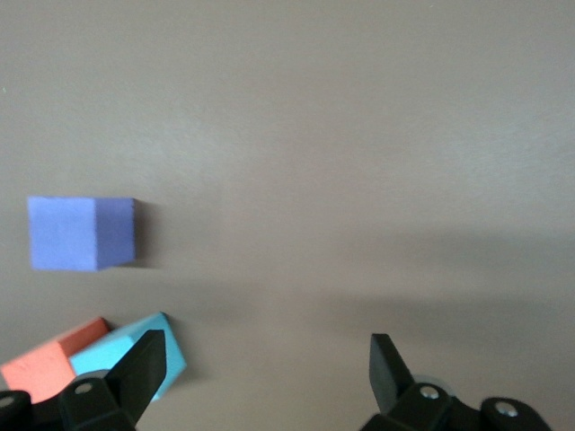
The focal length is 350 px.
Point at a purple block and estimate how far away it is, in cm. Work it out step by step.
Position in the image: (78, 233)
Endpoints: (81, 197), (81, 270)
Apparent span = 270 - 197 = 73 px
True span ≈ 6.1 cm
Depth = focal length × true span / apparent span = 350 × 6.1 / 73 = 29.2 cm
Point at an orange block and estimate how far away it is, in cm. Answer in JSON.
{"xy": [42, 372], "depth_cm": 30.1}
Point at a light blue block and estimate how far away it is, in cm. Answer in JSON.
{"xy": [102, 355], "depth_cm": 29.3}
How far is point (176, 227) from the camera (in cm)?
33.9
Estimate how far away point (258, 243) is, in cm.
33.3
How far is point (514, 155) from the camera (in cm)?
30.5
